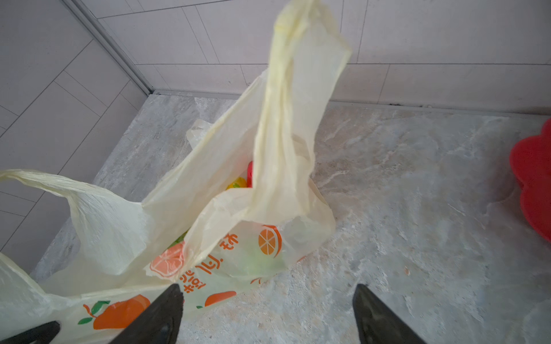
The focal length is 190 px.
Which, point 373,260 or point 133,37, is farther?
point 133,37

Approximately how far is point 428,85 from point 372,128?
120 millimetres

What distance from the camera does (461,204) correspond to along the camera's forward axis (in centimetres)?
31.3

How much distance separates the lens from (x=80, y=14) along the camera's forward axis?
1.720ft

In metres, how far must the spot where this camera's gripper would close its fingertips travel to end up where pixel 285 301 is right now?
0.261

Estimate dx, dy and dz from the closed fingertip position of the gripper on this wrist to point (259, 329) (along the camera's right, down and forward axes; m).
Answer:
(-0.014, 0.172, 0.216)

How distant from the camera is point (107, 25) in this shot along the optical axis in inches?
21.14

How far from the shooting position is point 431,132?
37.4 cm

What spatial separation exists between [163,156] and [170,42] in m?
0.278

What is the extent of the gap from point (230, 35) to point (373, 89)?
33.4 cm

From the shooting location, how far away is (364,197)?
35.5 centimetres

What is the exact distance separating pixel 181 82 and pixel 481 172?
75.5cm

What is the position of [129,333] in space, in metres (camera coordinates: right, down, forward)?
(-0.044, 0.045, 0.061)

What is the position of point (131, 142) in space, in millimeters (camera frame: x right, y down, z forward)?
(-420, -112, 596)

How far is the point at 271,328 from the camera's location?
1.009 feet

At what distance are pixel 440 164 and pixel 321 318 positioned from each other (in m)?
0.325

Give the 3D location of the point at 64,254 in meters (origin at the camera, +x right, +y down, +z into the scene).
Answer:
(-0.502, 0.167, 0.476)

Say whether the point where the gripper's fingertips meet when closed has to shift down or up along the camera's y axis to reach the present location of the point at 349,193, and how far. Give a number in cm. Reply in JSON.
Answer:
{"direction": "up", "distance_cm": 2.9}

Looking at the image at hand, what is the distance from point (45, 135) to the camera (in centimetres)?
50.9

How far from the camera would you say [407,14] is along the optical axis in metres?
0.302

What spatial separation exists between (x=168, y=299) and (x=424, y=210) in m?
0.390

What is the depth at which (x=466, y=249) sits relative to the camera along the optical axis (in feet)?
0.946

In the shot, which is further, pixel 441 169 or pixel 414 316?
pixel 441 169

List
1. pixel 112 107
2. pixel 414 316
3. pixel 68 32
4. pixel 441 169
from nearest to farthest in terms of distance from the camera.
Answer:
1. pixel 414 316
2. pixel 441 169
3. pixel 68 32
4. pixel 112 107

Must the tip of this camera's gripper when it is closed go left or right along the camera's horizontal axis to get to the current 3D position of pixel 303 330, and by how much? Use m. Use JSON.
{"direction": "right", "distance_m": 0.055}

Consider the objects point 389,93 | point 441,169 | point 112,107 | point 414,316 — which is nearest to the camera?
point 414,316

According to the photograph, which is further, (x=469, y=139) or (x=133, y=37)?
(x=133, y=37)
